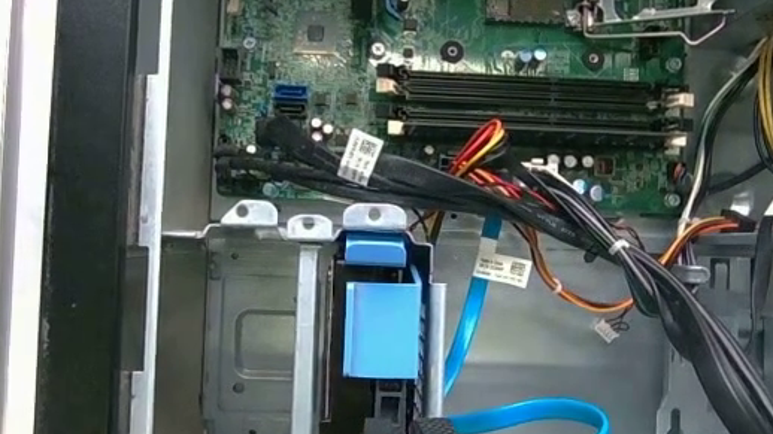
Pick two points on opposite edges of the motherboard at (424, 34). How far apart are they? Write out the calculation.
Physical size ≈ 22.6 cm
Edge pixels: (223, 34), (663, 34)
Apparent size = 663 - 223 = 440 px
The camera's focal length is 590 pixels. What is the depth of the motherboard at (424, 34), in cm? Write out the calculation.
Depth = focal length * physical size / apparent size = 590 * 22.6 / 440 = 30.3 cm
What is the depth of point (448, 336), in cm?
31.9
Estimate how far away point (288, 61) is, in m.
0.309
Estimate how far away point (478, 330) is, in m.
0.323
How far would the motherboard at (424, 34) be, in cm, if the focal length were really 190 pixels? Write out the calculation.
Depth = focal length * physical size / apparent size = 190 * 22.6 / 440 = 9.8 cm
